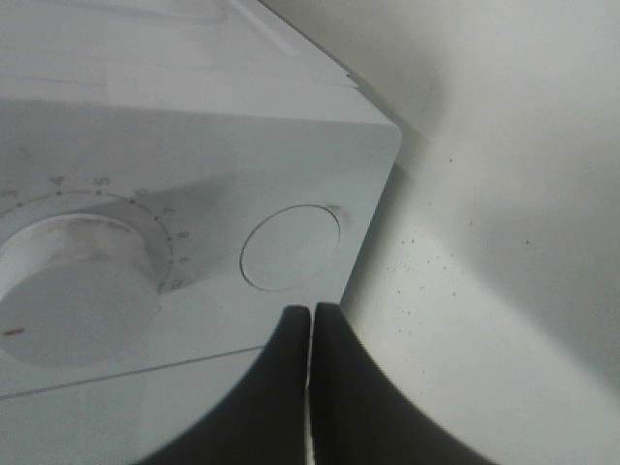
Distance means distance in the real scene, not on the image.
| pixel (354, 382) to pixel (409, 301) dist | 10.2 centimeters |
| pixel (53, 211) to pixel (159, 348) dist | 5.8 centimeters |
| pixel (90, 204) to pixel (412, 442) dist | 9.2 centimeters |
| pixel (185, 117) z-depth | 11.9 centimeters |
